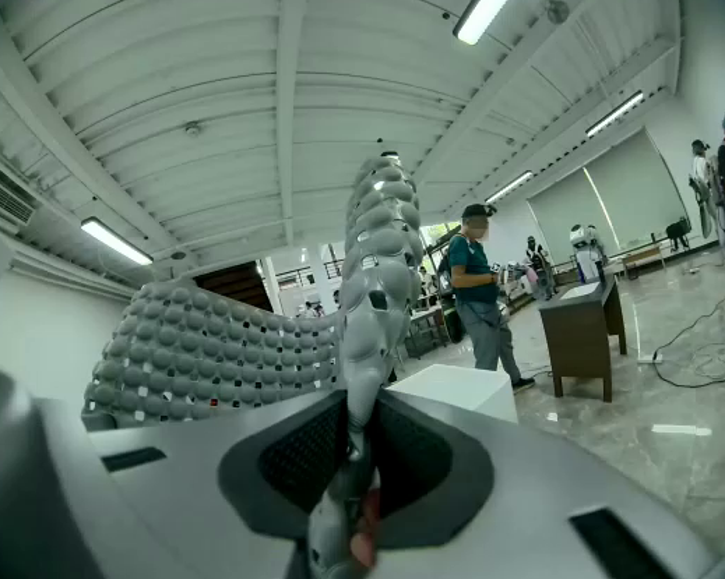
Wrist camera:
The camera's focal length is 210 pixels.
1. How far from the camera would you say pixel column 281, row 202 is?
Approx. 2.53 m.
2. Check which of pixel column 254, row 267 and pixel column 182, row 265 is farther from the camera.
Pixel column 254, row 267.
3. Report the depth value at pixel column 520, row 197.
Approx. 4.25 m.
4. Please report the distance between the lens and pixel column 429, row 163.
Approx. 2.49 m.
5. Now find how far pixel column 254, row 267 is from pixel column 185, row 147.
Approx. 2.91 m.
